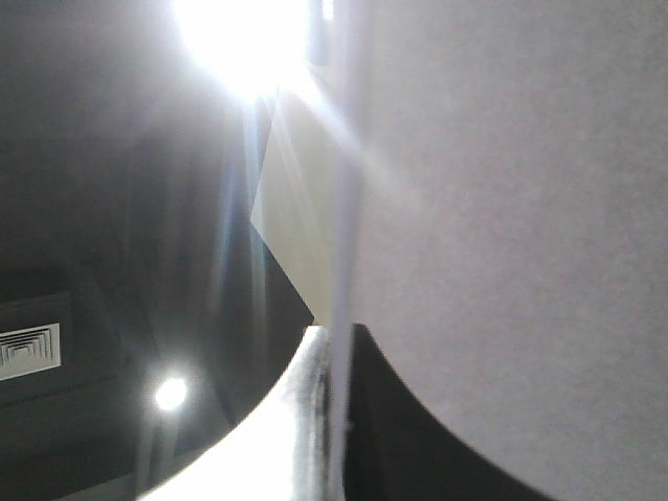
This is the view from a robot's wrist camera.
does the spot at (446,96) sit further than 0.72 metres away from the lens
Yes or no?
no

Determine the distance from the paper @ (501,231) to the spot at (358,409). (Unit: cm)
36.2 centimetres

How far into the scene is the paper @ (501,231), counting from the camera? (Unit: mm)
418 millimetres

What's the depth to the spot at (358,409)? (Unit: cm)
8.2 centimetres

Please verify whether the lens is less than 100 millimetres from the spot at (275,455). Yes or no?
yes

